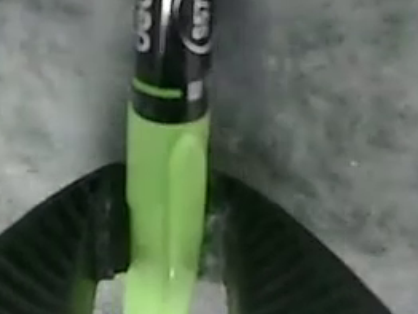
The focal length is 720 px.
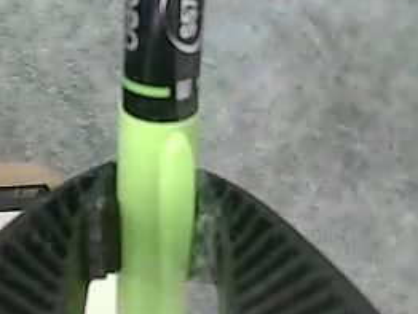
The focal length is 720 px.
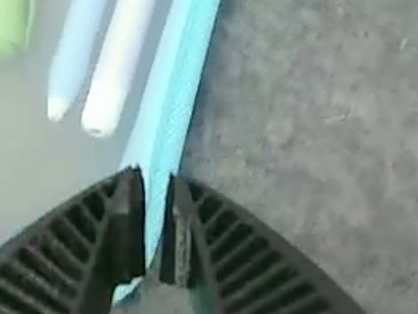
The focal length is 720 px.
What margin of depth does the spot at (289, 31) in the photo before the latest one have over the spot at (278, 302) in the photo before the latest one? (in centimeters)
About 9.9cm further away.
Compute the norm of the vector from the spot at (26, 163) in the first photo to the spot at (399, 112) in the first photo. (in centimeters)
Around 6.0cm, point to point.
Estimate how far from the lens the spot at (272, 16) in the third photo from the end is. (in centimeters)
Approximately 10.3cm.
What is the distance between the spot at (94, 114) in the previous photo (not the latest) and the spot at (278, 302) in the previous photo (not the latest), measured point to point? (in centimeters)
Roughly 12.2cm in a straight line.
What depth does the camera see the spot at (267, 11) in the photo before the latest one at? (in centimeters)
19.9cm or so.
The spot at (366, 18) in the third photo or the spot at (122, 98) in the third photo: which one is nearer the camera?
The spot at (122, 98) in the third photo is closer to the camera.
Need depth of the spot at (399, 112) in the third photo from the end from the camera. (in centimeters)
Somewhere near 11.1cm.
